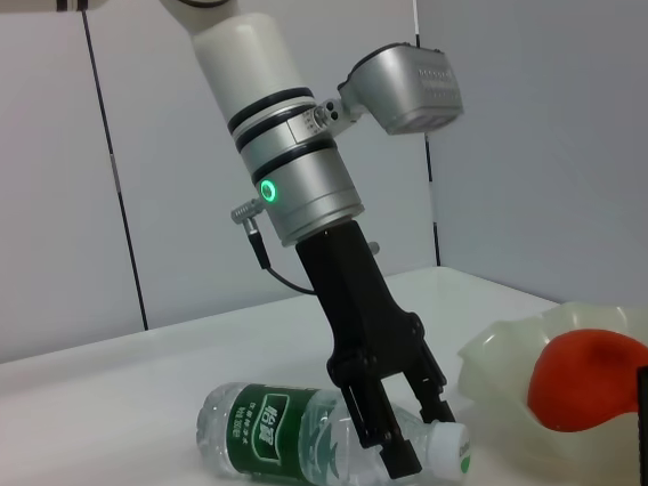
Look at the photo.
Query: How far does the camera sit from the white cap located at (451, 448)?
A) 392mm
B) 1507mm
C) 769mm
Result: A)
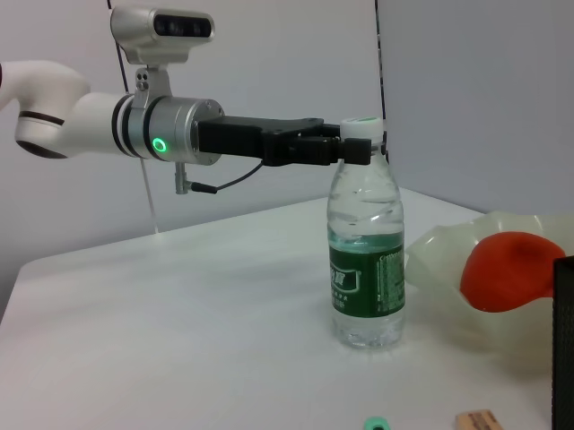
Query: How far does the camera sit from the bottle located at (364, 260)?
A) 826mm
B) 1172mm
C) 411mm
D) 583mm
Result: C)
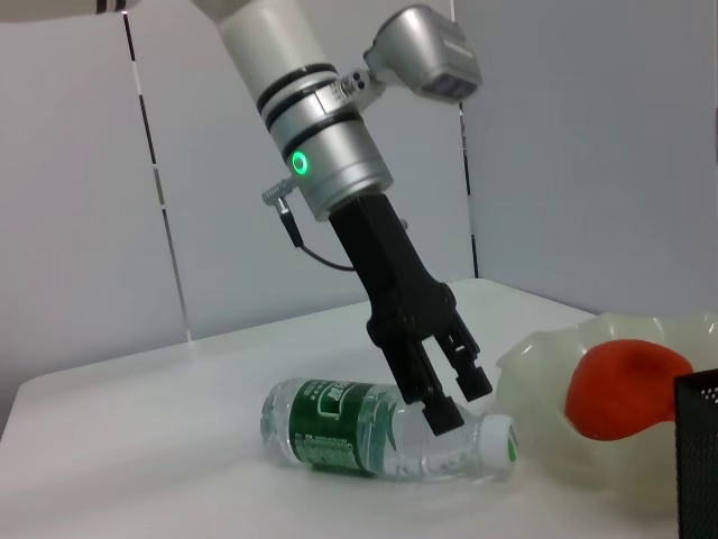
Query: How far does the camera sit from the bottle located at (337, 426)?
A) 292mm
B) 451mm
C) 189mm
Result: B)
